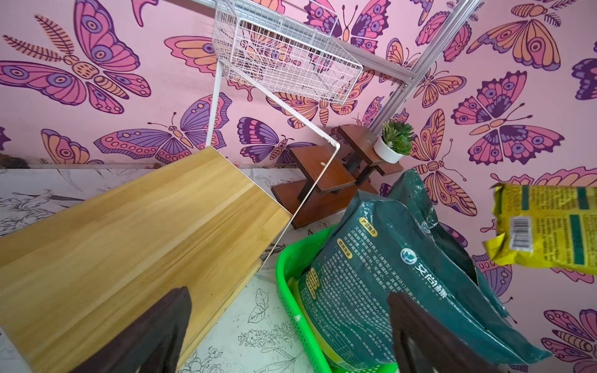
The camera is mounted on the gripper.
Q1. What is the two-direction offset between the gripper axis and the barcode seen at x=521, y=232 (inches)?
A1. Right by 10.5 in, down by 2.7 in

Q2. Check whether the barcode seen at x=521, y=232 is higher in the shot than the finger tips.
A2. Yes

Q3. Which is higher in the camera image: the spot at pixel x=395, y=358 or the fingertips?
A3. The fingertips

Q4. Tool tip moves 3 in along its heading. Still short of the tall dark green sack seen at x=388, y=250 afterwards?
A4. Yes

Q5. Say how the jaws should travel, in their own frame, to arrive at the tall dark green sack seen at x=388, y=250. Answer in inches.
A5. Right by 5.2 in, down by 4.4 in, forward by 5.8 in

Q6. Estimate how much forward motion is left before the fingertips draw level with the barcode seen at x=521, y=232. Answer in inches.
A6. 5.0 in

